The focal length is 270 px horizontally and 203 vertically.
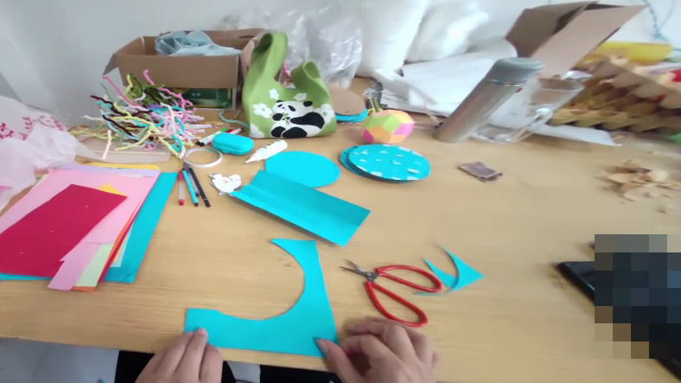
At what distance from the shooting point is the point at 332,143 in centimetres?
69.7

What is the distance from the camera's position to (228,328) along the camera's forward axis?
0.941 feet

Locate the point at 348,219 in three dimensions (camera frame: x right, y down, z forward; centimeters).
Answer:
(1.1, 5.8, 46.6)

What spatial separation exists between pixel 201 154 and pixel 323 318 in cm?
46.2

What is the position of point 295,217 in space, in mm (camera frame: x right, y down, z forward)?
(-66, 55, 451)

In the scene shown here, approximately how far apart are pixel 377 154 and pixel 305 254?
351 mm

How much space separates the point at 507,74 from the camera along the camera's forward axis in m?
0.691

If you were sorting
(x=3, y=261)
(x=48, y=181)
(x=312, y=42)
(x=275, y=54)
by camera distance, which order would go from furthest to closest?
(x=312, y=42), (x=275, y=54), (x=48, y=181), (x=3, y=261)

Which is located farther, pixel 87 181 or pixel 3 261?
pixel 87 181

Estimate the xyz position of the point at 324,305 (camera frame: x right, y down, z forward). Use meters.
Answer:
(-0.016, 0.188, 0.357)

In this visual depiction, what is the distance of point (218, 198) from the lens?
0.453 m

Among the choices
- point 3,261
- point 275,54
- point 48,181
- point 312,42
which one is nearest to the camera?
point 3,261

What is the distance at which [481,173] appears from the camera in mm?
695

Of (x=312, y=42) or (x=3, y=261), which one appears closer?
(x=3, y=261)

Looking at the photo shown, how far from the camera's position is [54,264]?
0.838 feet

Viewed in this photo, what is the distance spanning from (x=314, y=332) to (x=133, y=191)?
40.4 centimetres

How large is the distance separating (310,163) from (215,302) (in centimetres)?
40.6

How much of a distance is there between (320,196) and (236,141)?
9.88 inches

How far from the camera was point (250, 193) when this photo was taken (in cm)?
47.8

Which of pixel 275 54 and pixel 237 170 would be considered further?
pixel 275 54

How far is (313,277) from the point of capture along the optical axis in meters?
0.386

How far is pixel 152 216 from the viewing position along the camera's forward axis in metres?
0.376

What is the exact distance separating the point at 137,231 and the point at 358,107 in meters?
0.694
